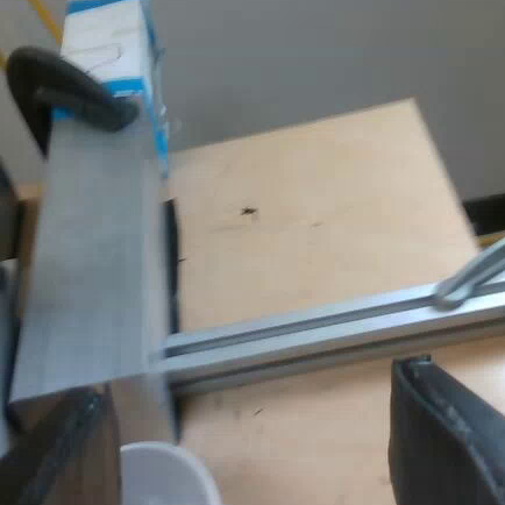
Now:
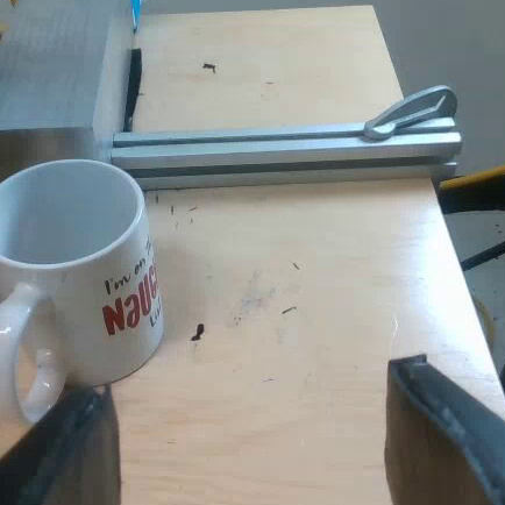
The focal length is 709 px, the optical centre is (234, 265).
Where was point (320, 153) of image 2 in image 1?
[390, 331]
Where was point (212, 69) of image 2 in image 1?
[252, 214]
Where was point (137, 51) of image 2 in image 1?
[171, 203]
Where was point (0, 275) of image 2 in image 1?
out of view
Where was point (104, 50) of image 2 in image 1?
[141, 256]
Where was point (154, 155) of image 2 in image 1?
[210, 361]
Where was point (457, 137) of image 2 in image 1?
out of view
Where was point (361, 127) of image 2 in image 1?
[430, 291]
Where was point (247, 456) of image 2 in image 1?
out of view
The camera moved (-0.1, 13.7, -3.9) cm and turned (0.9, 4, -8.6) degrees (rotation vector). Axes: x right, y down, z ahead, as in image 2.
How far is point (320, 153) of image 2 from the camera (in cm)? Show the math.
Match in image 1: (390, 331)
Lens distortion: small
Corrected for the turn = (390, 331) rotated by (-0.9, -4, 8.6) degrees = (327, 360)
Disparity in y = 360 - 153 = 207 px
Pixels from centre = 360 - 265 = 95 px
Depth = (focal length × move down - pixels from centre × move ahead) / disparity = (709 × 13.7 - 95 × (-3.9)) / 207 = (9713.3 - (-370.5)) / 207 = 10083.8 / 207 = 48.7 cm
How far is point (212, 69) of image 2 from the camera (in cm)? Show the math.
Match in image 1: (252, 214)
Lens distortion: small
Corrected for the turn = (252, 214) rotated by (-0.9, -4, 8.6) degrees = (209, 225)
Disparity in y = 225 - 69 = 156 px
Pixels from centre = 225 - 265 = -40 px
Depth = (focal length × move down - pixels from centre × move ahead) / disparity = (709 × 13.7 - (-40) × (-3.9)) / 156 = (9713.3 - 156) / 156 = 9557.3 / 156 = 61.3 cm
